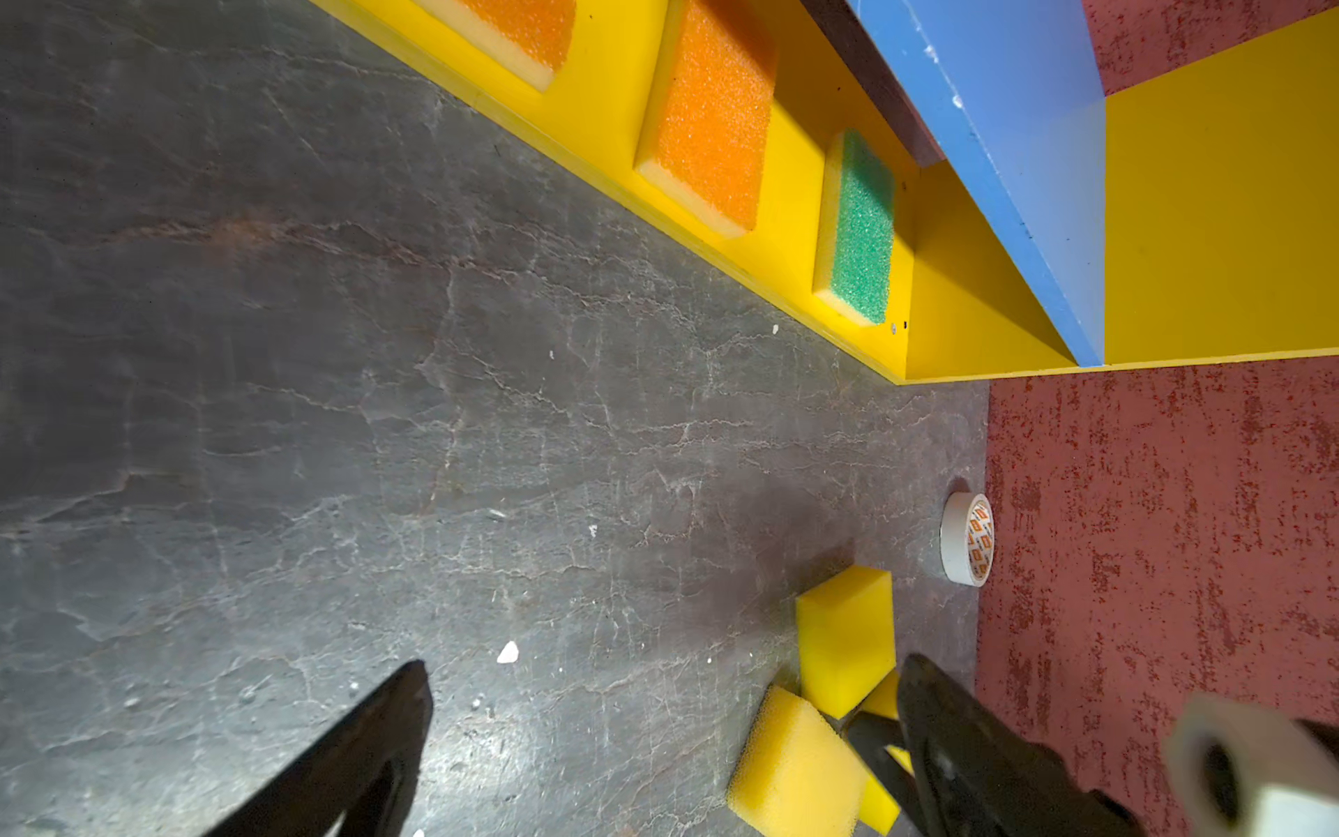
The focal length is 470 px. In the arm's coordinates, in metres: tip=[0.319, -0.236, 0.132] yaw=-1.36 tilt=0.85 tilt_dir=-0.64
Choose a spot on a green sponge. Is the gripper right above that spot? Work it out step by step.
Green sponge: pixel (853, 263)
Going straight down, the gripper lands at: (457, 567)
Gap right in the image ≈ 0.251 m
Gap up in the image ≈ 0.162 m
Image right, in the arm's axes = (cos(yaw), sin(yaw)) = (cos(-1.36), sin(-1.36)) = (0.209, -0.978)
Image up, in the arm's axes = (-sin(yaw), cos(yaw)) = (0.978, 0.209)
Move = gap right · image right + gap up · image up = 0.251 · (0.209, -0.978) + 0.162 · (0.978, 0.209) = (0.211, -0.212) m
New position = tip + move = (0.319, -0.236) + (0.211, -0.212) = (0.530, -0.448) m
Length of the move = √(0.211² + (-0.212)²) = 0.299 m
Lined up (within 0.02 m)? 0.299 ≥ 0.02, so no
